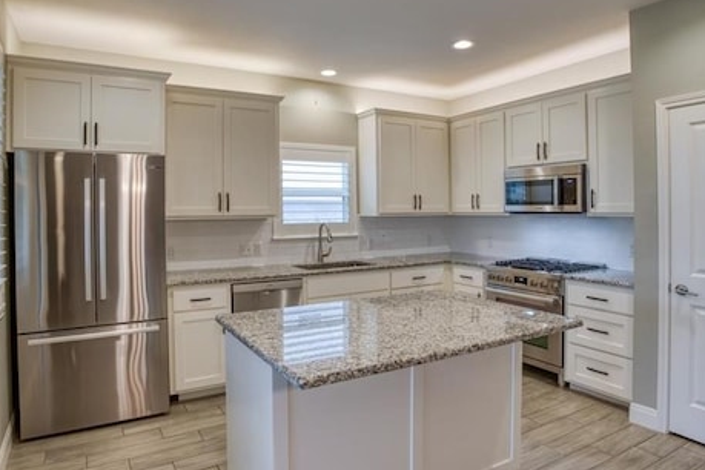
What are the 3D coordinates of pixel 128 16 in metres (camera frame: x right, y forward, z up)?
(-1.56, 3.02, 1.52)

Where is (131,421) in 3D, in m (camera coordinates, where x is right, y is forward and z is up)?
(-1.58, 3.27, -1.32)

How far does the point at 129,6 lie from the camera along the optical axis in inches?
113

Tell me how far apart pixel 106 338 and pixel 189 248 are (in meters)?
1.11

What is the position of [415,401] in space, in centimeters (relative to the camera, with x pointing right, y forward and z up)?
(28, 218, -75)

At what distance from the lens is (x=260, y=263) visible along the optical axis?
4421mm

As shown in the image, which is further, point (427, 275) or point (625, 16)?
point (427, 275)

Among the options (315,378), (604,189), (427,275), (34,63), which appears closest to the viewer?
(315,378)

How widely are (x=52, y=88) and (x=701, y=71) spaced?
4116 millimetres

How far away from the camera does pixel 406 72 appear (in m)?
4.59

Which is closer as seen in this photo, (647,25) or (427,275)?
(647,25)

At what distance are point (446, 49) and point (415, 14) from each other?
82cm

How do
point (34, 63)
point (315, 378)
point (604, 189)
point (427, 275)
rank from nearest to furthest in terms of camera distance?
point (315, 378)
point (34, 63)
point (604, 189)
point (427, 275)

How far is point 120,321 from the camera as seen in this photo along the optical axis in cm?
317

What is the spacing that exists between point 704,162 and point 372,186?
2693 millimetres

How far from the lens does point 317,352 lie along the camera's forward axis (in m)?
1.78

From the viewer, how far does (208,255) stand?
4.13m

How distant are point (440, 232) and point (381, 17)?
3011 millimetres

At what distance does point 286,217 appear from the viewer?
4555mm

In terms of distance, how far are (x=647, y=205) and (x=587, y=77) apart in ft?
5.47

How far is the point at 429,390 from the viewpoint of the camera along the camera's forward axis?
7.34 ft

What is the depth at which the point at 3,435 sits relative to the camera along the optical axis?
2682 millimetres

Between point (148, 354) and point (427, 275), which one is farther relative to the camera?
point (427, 275)
